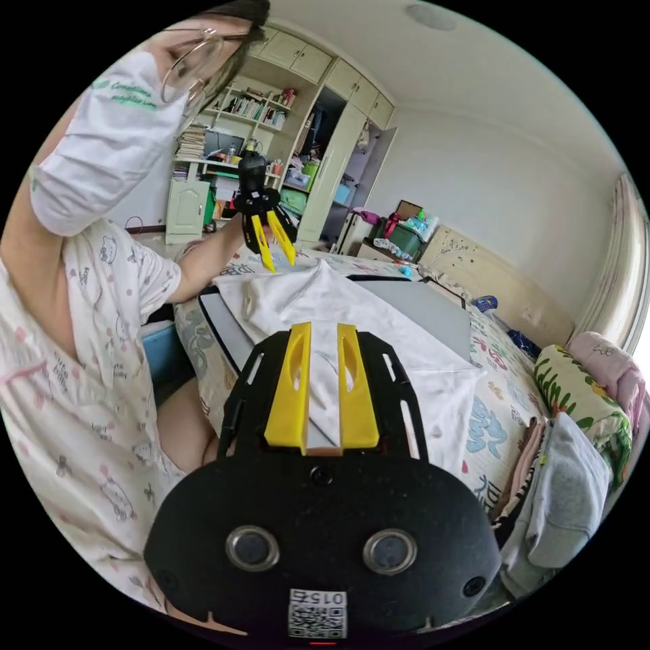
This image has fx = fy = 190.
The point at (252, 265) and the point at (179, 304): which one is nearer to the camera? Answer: The point at (179, 304)
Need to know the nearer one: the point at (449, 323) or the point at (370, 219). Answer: The point at (449, 323)
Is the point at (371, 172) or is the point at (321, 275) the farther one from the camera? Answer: The point at (371, 172)
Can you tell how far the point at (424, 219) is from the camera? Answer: 241.3 centimeters
